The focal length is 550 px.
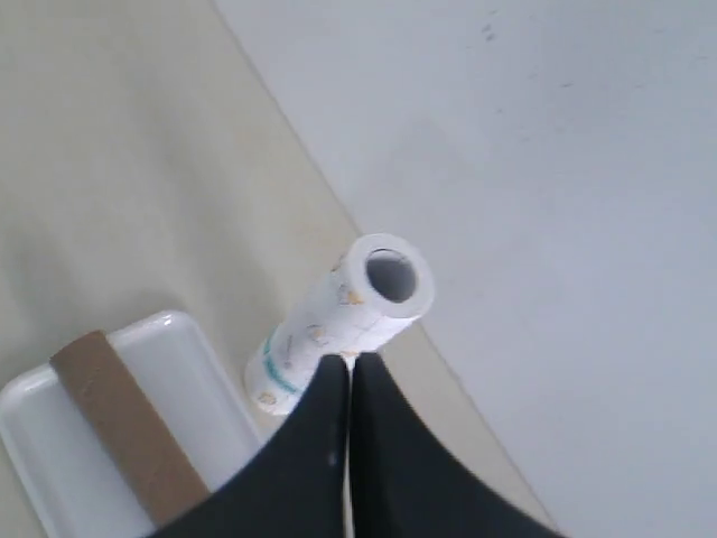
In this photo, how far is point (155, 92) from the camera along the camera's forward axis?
75.2 centimetres

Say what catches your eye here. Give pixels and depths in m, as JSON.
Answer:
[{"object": "roll", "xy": [337, 321], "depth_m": 0.453}]

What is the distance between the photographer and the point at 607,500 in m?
0.63

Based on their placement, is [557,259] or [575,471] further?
[575,471]

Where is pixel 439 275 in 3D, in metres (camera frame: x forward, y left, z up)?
(0.703, -0.106, -0.038)

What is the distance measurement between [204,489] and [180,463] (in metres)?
0.03

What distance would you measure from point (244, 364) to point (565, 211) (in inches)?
14.82

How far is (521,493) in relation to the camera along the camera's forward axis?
2.285 ft

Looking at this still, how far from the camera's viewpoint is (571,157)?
0.53 meters

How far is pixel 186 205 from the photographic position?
68.4 centimetres

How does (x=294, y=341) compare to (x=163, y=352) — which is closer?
(x=294, y=341)

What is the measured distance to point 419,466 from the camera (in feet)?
0.25

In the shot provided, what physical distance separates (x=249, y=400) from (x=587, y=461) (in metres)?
0.39

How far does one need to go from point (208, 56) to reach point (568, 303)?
61.4 cm

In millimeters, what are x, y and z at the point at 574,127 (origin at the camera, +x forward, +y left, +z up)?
(518, -203, 110)

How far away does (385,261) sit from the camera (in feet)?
1.52

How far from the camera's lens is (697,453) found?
0.54 m

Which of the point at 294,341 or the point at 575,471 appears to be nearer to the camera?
the point at 294,341
